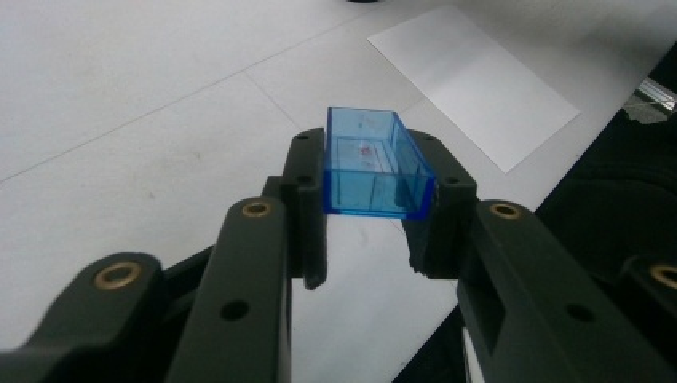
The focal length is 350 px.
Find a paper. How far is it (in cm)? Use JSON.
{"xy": [498, 102], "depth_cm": 26.4}
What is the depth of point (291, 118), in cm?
22.2
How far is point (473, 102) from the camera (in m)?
0.259
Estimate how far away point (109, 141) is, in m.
0.193
